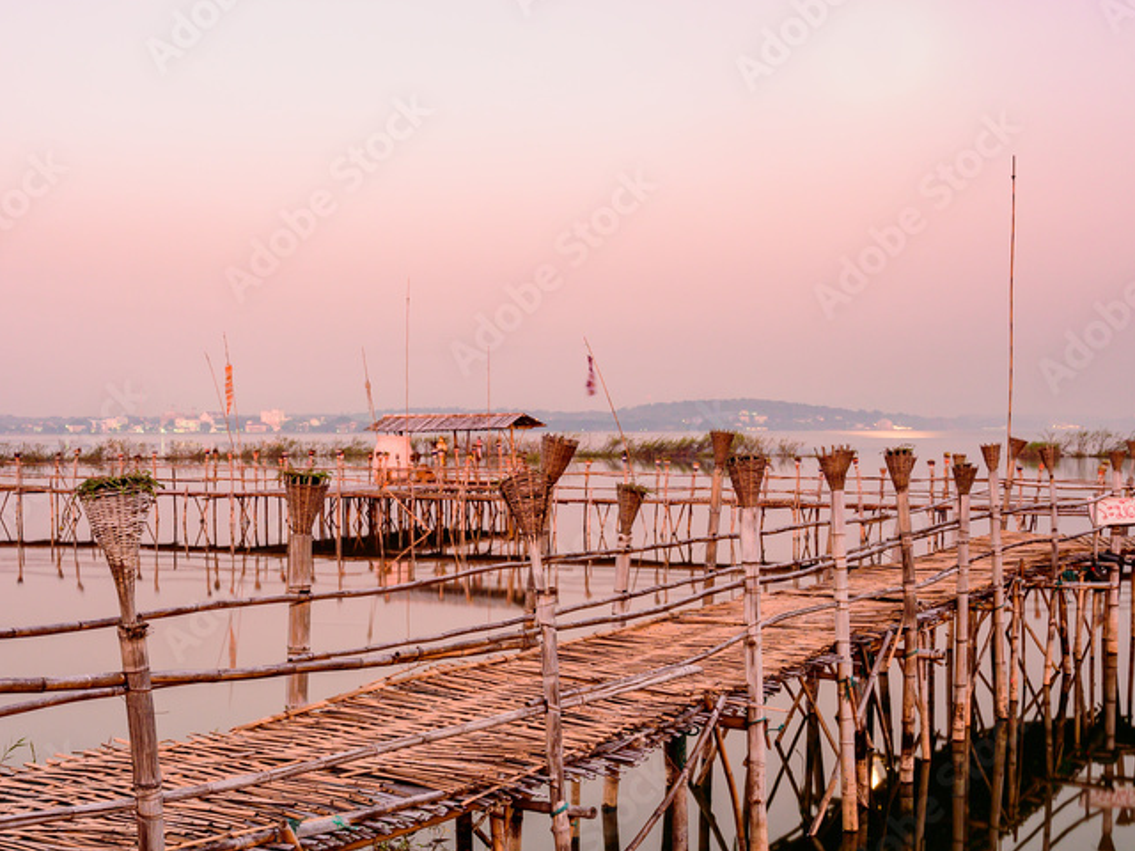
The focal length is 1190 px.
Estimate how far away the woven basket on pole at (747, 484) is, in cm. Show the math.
Edges: (747, 454), (747, 507)
True span: about 29.4 cm
Span in pixels = 507 - 454 = 53 px
Depth = focal length * true span / span in pixels = 1190 * 29.4 / 53 = 660.1 cm
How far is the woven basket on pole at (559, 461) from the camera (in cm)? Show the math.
Edges: (562, 434), (551, 491)
True span: about 28.3 cm
Span in pixels = sqrt((562 - 551)^2 + (491 - 434)^2) = 58 px
Depth = focal length * true span / span in pixels = 1190 * 28.3 / 58 = 580.6 cm
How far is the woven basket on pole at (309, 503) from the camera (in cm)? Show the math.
Edges: (305, 471), (305, 535)
True span: about 32.9 cm
Span in pixels = 535 - 471 = 64 px
Depth = focal length * true span / span in pixels = 1190 * 32.9 / 64 = 611.7 cm
